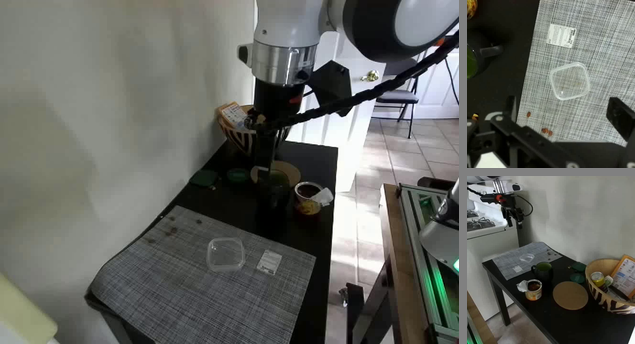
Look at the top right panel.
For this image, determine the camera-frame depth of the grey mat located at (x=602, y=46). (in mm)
~421mm
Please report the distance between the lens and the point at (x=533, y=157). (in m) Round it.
~0.08m
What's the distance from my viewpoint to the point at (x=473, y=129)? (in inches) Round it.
~4in
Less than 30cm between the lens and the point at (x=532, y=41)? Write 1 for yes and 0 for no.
0
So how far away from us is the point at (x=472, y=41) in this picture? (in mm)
~319mm
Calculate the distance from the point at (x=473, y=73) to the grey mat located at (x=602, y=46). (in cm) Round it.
~30cm
